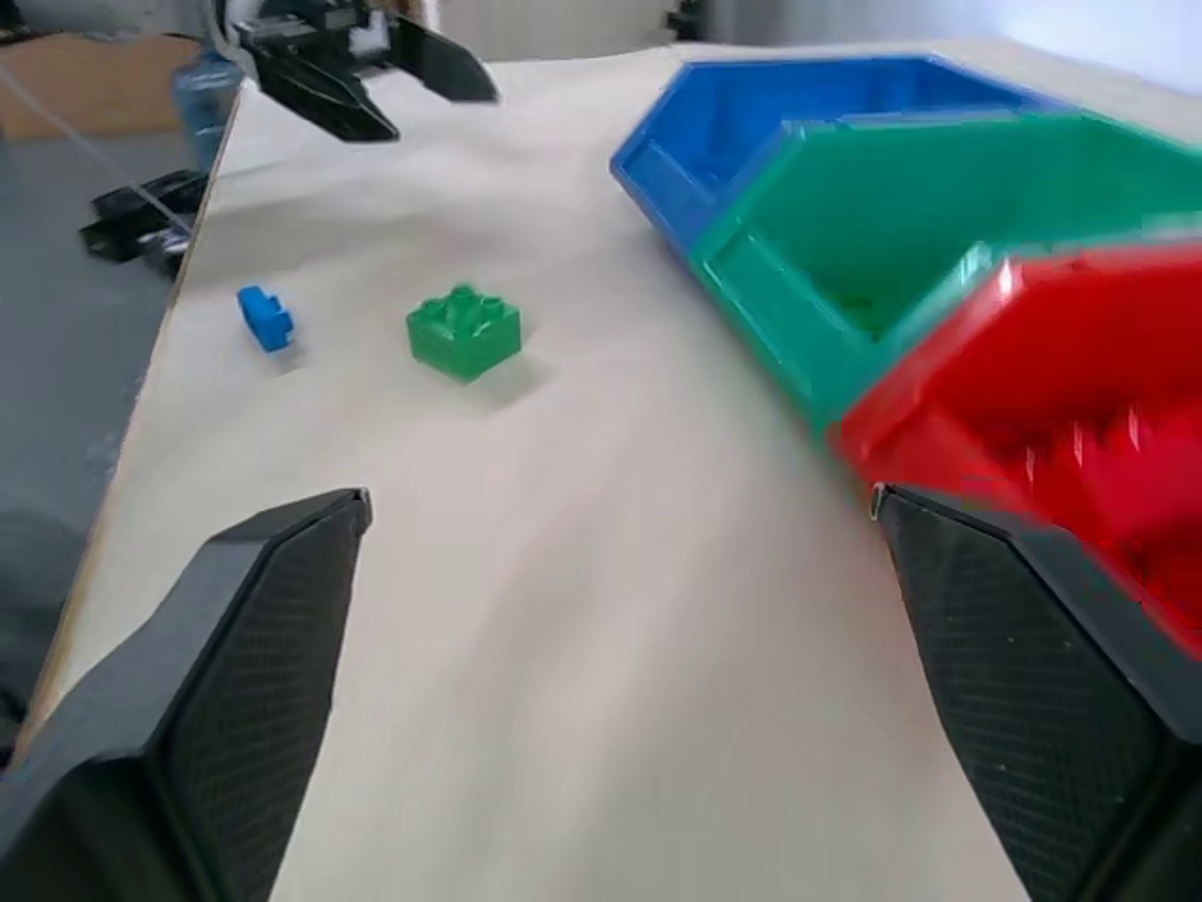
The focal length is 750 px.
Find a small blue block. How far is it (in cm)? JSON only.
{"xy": [265, 314], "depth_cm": 29.4}
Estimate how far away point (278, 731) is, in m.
0.072
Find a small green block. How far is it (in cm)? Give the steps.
Pixel: (464, 329)
Endpoints: (416, 356), (512, 308)
Span in pixels = √((512 - 416)² + (356 - 308)²) = 107 px
True span ≈ 4.2 cm
Distance = focal length × true span / span in pixels = 750 × 4.2 / 107 = 29.4 cm
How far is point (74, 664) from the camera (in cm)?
18.1
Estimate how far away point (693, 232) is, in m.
0.309
